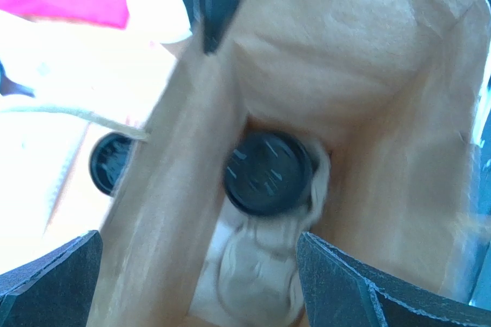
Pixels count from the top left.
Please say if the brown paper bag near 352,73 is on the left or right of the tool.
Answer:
right
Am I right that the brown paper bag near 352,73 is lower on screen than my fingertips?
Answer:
no
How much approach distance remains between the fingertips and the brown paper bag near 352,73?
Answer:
roughly 5.8 inches
